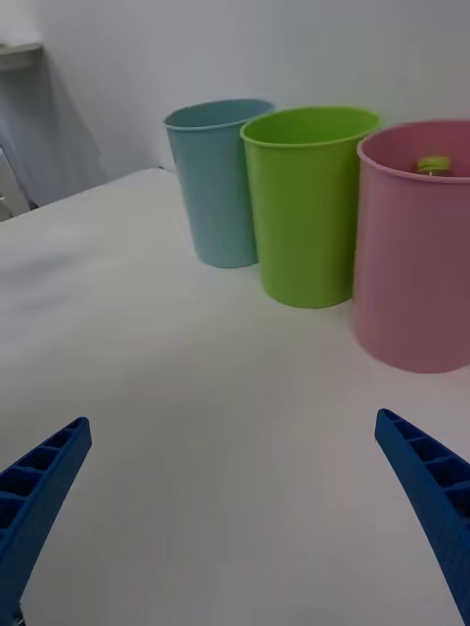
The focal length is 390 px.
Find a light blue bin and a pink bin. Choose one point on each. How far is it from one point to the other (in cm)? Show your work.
Light blue bin: at (217, 182), depth ≈ 54.5 cm
Pink bin: at (416, 245), depth ≈ 33.9 cm
Offset in the image plane ≈ 22.2 cm
Depth offset = 54.5 − 33.9 = 20.6 cm
Total distance = √(offset in the image plane² + depth offset²) = √(22.2² + 20.6²) = 30.3 cm
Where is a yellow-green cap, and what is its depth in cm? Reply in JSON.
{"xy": [433, 164], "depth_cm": 40.5}
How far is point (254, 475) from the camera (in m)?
0.360
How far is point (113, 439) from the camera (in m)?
0.411
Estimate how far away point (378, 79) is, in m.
0.498
